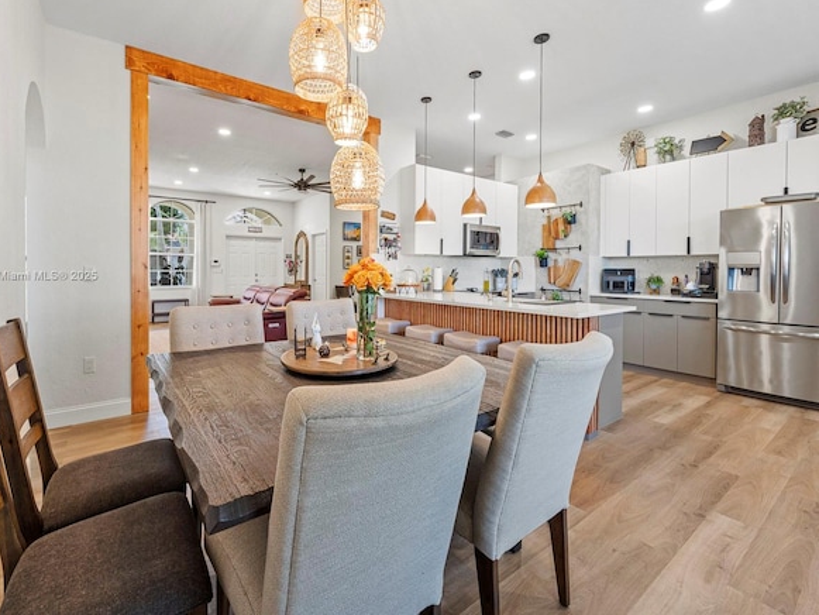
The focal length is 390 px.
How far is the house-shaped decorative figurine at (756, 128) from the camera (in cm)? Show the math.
Edge pixels: (757, 114), (757, 145)
True span ≈ 31.4 cm
Apparent span = 145 − 114 = 31 px
Distance = focal length × true span ÷ apparent span = 390 × 31.4 ÷ 31 = 395.0 cm
